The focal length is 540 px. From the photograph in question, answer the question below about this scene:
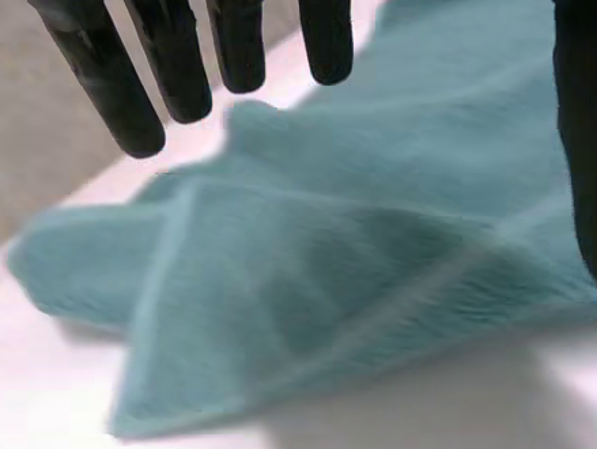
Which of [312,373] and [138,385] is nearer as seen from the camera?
[312,373]

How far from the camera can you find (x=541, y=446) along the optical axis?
0.157 metres

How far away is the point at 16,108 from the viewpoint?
0.662m

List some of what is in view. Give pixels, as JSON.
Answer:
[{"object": "towel", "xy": [346, 264]}]

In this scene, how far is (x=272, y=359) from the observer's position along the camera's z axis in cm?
24.4

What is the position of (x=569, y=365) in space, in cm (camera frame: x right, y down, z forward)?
(9.1, 4.8, 17.3)

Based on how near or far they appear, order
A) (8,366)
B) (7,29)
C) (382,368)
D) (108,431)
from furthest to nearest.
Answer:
(7,29) > (8,366) > (108,431) > (382,368)

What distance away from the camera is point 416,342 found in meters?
0.208

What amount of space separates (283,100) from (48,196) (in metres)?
0.350

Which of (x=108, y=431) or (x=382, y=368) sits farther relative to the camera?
(x=108, y=431)

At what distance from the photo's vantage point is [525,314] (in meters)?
0.193

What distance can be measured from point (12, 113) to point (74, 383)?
45.0cm

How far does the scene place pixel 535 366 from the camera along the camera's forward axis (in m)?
0.178

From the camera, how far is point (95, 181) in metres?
0.701

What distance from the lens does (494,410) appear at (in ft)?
0.569

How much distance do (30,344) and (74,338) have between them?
62 mm

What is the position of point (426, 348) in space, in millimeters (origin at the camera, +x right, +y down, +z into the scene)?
(50, 49, 205)

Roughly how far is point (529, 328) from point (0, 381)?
0.374 m
